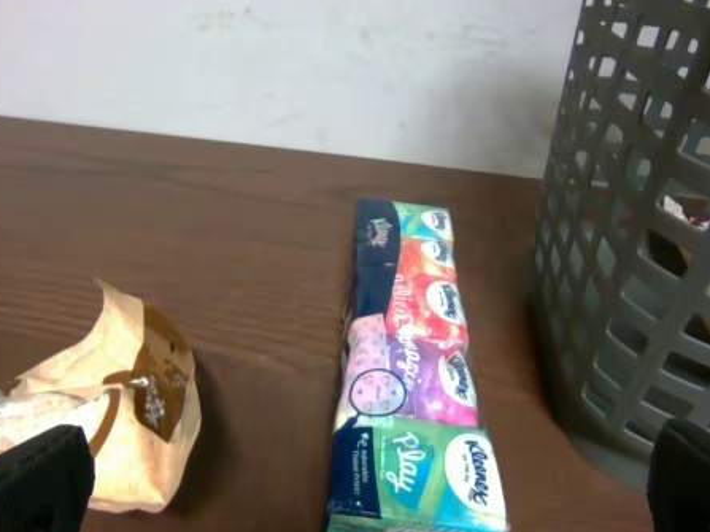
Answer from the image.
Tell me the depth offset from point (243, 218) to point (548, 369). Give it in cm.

-13.7

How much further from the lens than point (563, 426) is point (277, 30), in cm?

23.7

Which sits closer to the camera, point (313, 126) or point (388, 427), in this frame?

point (388, 427)

